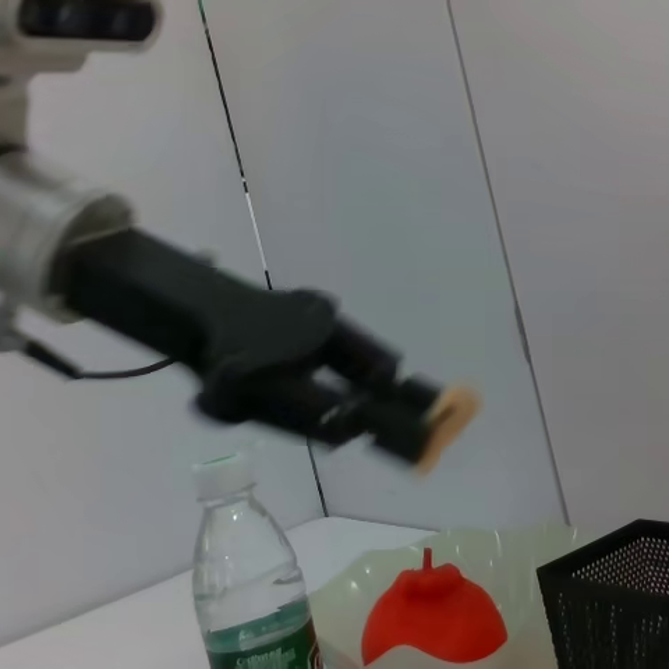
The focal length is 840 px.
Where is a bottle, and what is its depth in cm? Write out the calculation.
Location: (247, 587)
Edge pixels: (192, 579), (296, 557)
Size in the image = √((296 - 192)² + (579 - 557)²) = 106 px
True size ≈ 5.6 cm
Distance from the camera = focal length · true size / size in the image = 840 · 5.6 / 106 = 44.4 cm
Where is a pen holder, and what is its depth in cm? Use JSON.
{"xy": [658, 601], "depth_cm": 32.0}
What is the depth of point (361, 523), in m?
0.954
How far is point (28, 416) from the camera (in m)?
0.869
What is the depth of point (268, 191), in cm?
98.5
